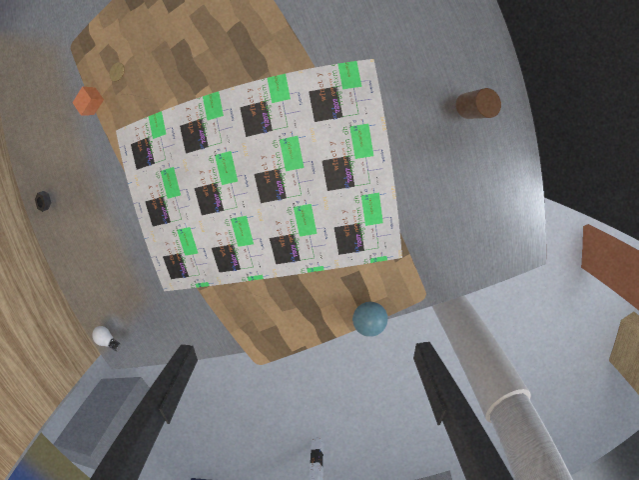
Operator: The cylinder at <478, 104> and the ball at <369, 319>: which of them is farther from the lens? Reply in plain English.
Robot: Probably the ball.
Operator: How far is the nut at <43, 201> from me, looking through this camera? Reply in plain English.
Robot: Close to 30.3 centimetres.
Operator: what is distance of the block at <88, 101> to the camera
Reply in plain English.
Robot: About 24.6 centimetres.
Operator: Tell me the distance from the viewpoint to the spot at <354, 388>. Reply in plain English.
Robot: Depth: 135.4 centimetres.
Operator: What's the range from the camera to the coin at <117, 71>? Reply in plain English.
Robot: I'd estimate 25.6 centimetres.
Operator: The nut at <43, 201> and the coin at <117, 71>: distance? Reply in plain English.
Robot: Around 22.0 centimetres, point to point.
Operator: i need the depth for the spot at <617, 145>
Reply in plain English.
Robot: Looks like 26.9 centimetres.
